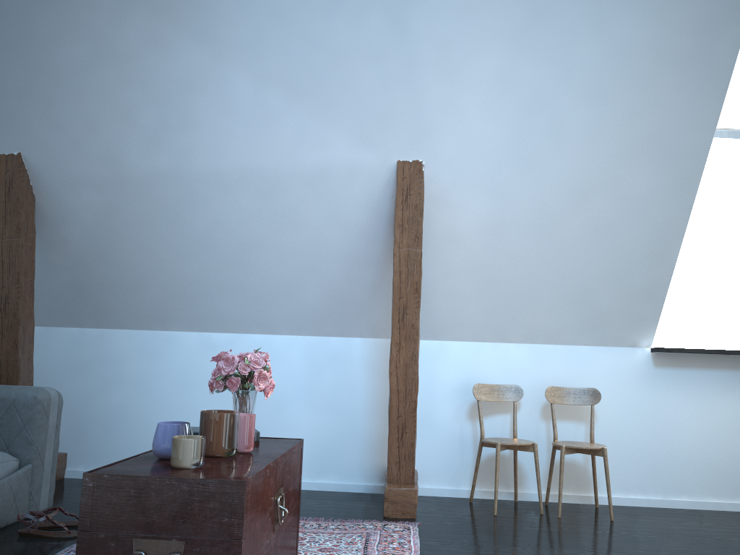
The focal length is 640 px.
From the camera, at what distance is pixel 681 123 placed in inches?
126

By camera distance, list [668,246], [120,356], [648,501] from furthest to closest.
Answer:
[120,356] > [648,501] > [668,246]

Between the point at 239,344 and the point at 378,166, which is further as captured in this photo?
the point at 239,344

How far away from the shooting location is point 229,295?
3.97 meters

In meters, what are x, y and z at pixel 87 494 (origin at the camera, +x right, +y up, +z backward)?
(-0.72, -0.55, -1.63)

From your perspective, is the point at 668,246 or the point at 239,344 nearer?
the point at 668,246

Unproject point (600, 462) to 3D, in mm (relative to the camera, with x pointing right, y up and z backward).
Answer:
(1406, -1124, -3902)

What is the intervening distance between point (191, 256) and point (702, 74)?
290cm

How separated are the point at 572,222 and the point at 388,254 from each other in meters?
1.05

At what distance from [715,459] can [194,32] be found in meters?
3.80

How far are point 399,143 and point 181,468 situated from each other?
6.98ft

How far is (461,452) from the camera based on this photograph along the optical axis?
13.0 ft

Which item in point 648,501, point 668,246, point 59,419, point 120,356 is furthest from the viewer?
point 120,356

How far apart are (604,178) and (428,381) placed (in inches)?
63.1

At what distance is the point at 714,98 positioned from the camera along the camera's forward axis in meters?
3.13

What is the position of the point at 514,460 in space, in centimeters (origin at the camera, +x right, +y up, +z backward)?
(87, -110, -384)

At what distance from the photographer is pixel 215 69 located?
3.21 meters

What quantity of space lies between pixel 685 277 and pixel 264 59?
18543mm

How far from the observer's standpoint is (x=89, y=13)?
3.11 metres

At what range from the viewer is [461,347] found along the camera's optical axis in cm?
404

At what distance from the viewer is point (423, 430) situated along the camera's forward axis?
3.99 m

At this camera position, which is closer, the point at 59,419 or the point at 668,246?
the point at 59,419

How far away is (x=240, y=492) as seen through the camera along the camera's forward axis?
161 cm
